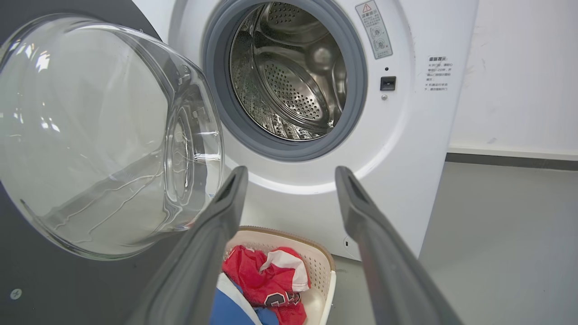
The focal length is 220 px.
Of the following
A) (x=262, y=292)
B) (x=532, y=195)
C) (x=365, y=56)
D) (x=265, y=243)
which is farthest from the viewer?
(x=532, y=195)

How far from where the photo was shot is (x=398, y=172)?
409 mm

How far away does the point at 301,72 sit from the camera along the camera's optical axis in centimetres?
78.5

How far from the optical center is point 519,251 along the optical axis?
572 millimetres

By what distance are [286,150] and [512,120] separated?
0.89 m

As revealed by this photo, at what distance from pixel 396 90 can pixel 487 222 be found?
62.6cm

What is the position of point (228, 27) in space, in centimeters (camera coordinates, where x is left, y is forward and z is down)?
(11.4, 42.8, -25.8)

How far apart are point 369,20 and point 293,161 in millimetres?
301

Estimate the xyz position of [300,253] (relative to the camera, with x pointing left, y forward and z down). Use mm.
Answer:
(-34, 543, 228)

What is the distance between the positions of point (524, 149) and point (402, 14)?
3.033 ft

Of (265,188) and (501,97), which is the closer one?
(265,188)

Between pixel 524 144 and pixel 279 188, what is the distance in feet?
3.16

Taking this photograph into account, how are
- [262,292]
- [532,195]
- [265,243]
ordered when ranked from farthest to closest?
[532,195] > [265,243] > [262,292]

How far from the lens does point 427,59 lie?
0.998ft

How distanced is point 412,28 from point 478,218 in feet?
2.27

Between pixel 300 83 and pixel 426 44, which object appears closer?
pixel 426 44

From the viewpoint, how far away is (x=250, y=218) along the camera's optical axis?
26.34 inches

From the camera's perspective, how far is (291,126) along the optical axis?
0.85 meters

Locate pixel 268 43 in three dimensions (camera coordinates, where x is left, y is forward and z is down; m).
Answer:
(0.065, 0.774, -0.410)

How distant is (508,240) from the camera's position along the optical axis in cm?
60.4

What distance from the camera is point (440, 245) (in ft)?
2.06

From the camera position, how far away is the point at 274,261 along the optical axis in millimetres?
545
